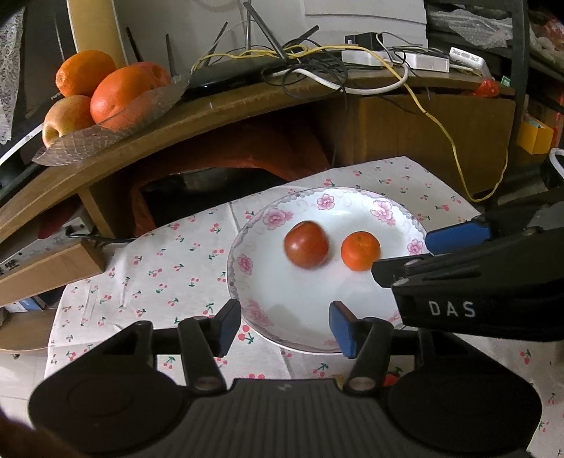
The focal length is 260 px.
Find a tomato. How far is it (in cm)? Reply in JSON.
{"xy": [306, 243], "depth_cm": 22.7}
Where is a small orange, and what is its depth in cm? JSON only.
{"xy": [361, 247], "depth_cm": 21.6}
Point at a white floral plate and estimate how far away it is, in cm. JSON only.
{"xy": [284, 299], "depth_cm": 22.4}
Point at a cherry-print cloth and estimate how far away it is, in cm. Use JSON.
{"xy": [167, 277], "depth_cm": 27.3}
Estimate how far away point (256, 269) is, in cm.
24.4
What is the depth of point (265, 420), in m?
0.047
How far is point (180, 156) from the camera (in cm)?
37.3
